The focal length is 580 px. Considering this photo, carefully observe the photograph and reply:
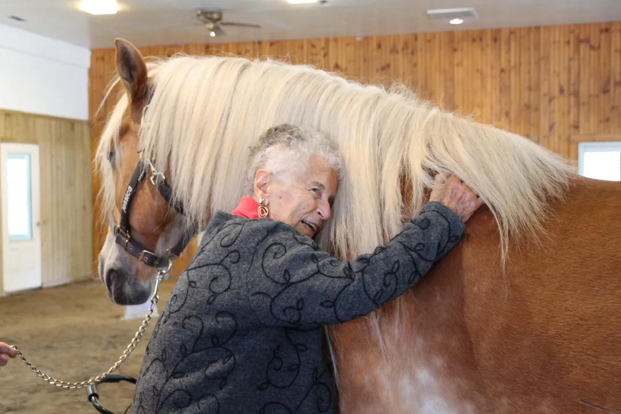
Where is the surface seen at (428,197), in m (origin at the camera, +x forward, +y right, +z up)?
(1.12, 0.23, 0.02)

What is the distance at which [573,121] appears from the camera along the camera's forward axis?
280 inches

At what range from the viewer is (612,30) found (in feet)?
23.0

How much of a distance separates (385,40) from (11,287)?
5849 millimetres

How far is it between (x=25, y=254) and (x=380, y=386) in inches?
301

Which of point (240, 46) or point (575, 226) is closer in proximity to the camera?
point (575, 226)

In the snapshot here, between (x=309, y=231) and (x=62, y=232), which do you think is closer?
(x=309, y=231)

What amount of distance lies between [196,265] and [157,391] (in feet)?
0.79

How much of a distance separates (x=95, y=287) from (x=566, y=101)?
6.59 m

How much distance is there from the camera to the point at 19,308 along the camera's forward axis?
6419 mm

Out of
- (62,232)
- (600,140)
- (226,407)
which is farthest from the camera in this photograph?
(62,232)

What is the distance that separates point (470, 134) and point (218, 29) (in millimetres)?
5587

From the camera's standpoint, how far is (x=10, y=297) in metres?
7.17

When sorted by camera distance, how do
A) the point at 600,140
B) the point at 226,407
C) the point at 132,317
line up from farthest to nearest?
the point at 600,140, the point at 132,317, the point at 226,407

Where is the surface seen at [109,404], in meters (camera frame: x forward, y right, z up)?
(3.45, -1.20, -1.18)

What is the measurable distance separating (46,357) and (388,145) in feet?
13.7

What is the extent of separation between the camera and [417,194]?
3.68ft

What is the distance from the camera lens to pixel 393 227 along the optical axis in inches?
43.9

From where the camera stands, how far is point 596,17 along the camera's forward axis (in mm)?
6756

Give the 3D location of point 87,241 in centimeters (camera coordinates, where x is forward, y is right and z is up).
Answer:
(868, -336, -52)

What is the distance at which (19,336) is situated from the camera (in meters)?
5.16

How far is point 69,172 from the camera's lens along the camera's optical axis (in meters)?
8.37

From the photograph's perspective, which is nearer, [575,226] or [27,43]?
[575,226]
